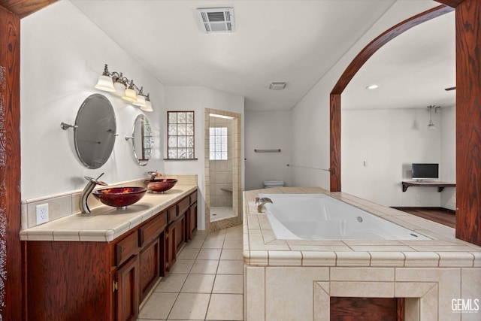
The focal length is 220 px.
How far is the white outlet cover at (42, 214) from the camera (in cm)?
143.6
